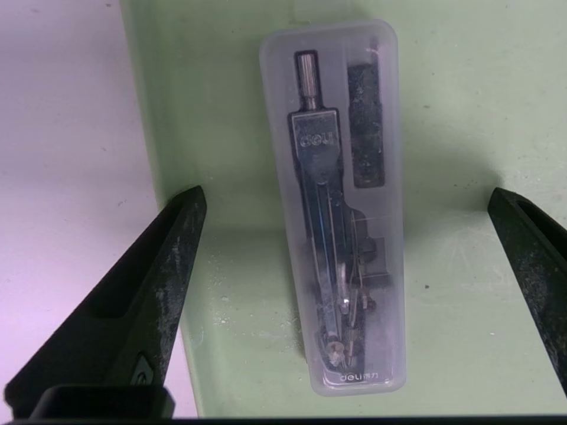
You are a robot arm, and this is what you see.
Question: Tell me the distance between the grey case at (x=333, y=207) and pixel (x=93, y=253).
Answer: 9.1 cm.

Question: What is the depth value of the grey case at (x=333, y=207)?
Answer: 11.4 cm.

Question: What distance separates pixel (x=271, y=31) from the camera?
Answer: 10.9 cm.

